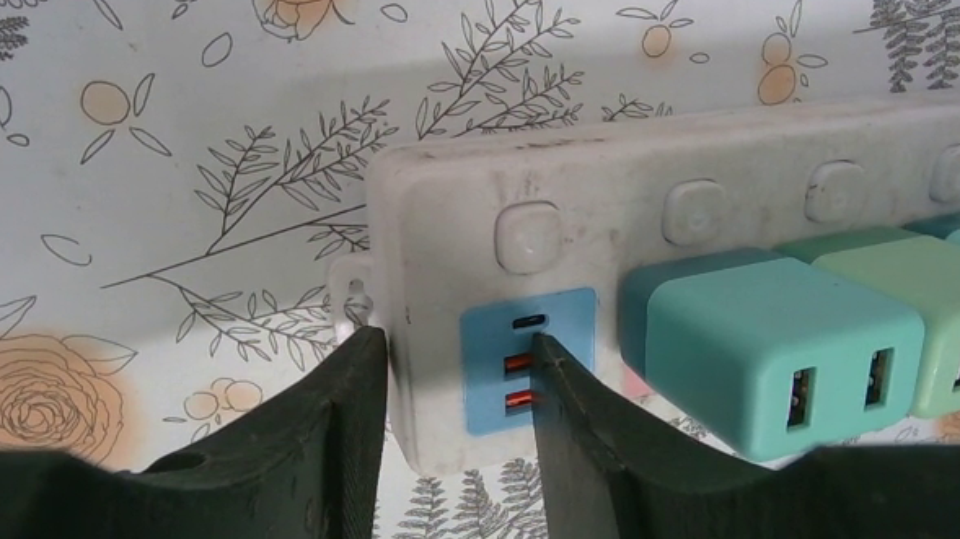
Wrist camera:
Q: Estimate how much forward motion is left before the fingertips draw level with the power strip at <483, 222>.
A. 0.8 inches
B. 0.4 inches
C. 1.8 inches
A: B.
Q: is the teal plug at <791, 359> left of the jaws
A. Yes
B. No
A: B.
